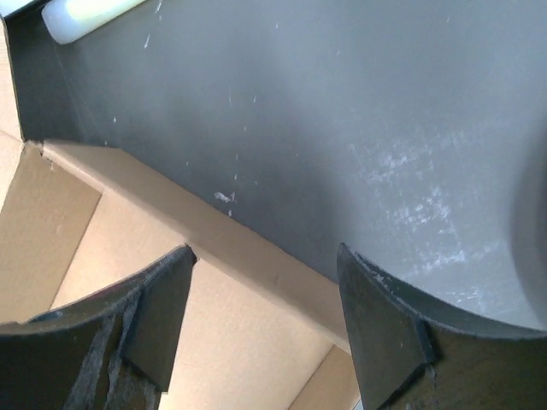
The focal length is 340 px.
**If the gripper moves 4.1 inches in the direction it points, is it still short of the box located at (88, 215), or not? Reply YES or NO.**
NO.

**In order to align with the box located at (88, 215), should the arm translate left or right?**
Left.

